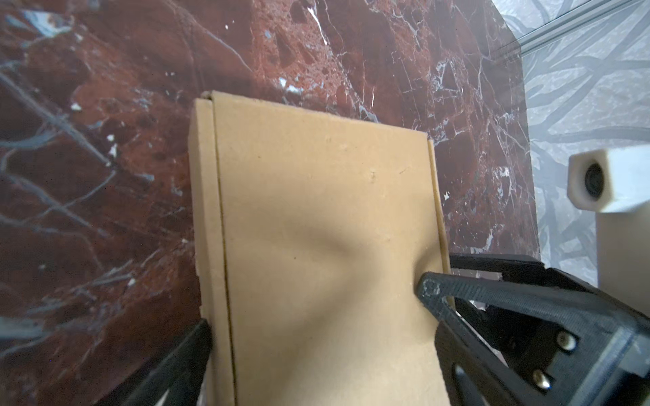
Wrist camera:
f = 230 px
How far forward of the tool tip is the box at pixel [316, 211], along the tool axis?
Still 3 centimetres.
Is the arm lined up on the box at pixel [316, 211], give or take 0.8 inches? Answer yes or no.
no
